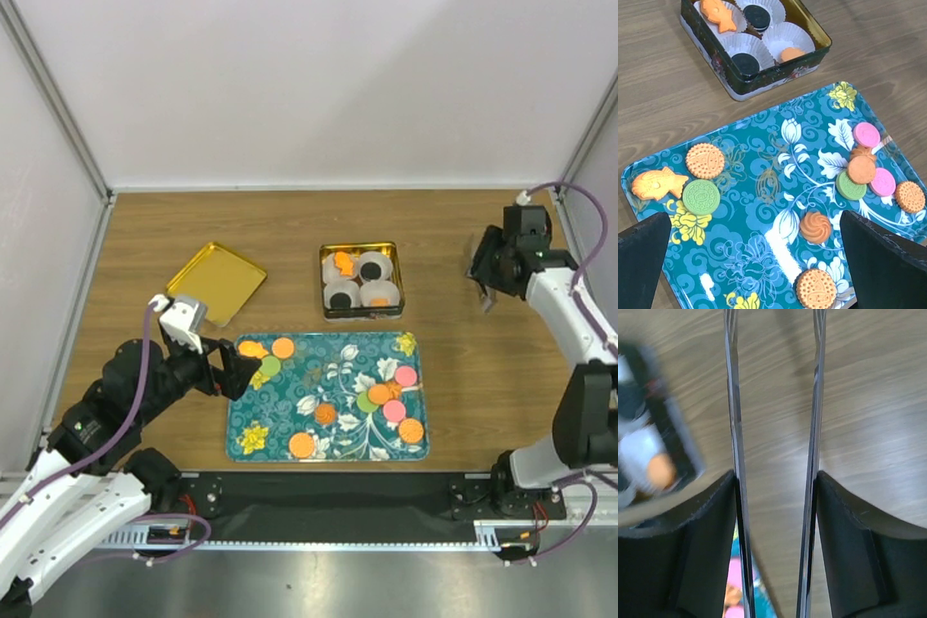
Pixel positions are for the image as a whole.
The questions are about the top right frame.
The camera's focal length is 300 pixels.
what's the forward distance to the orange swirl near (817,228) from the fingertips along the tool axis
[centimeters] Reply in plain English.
Moving straight along its axis, the tool tip reaches the level of the orange swirl near (817,228) after 11.3 centimeters.
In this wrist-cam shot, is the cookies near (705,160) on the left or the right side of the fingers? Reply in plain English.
In the photo, the cookies near (705,160) is found to the left of the gripper.
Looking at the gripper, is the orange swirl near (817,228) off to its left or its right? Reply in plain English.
With the gripper as reference, the orange swirl near (817,228) sits to the right.
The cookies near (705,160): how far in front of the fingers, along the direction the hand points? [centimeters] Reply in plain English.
The forward offset of the cookies near (705,160) from the gripper's fingertips along the tool axis is 17.5 centimeters.
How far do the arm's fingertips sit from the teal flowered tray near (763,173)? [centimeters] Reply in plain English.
Measured from the fingertips, the teal flowered tray near (763,173) is 24.7 centimeters away.
